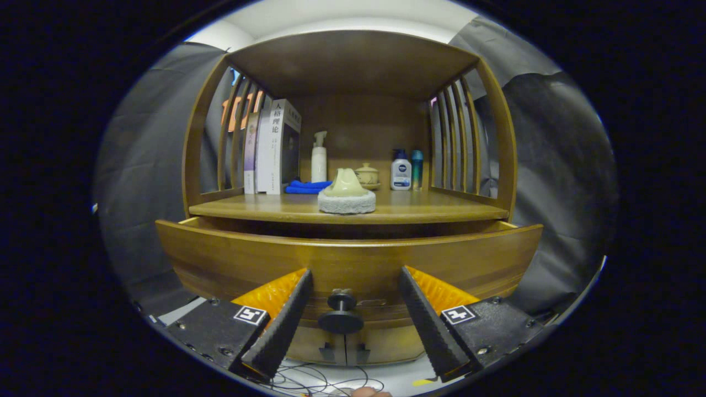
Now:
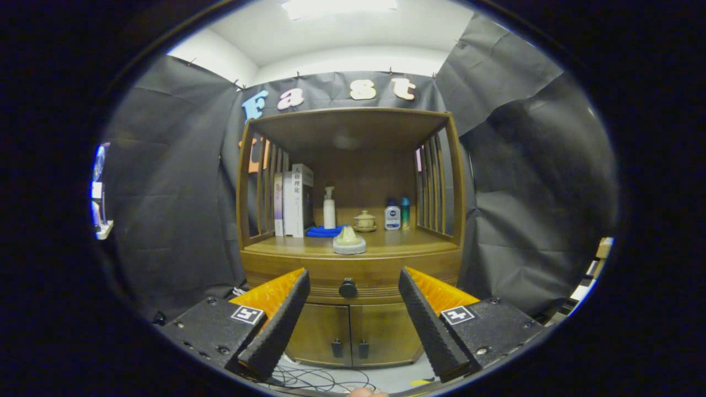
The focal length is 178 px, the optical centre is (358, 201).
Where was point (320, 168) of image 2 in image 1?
[310, 114]
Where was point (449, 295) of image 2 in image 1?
on the gripper
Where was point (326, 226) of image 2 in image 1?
[314, 180]
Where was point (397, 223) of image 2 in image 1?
[407, 181]
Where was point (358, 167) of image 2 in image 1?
[358, 111]
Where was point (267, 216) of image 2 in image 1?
[234, 168]
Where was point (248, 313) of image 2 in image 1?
on the gripper
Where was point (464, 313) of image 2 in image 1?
on the gripper
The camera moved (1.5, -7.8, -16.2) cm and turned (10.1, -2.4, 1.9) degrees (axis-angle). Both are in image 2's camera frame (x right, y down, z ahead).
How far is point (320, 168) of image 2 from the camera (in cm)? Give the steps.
In image 1: (310, 114)
Lens distortion: too large to triangulate
Depth ≈ 70.8 cm
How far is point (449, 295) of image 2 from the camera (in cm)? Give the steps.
In image 1: it moves with the camera, so can't triangulate
Depth ≈ 8.6 cm
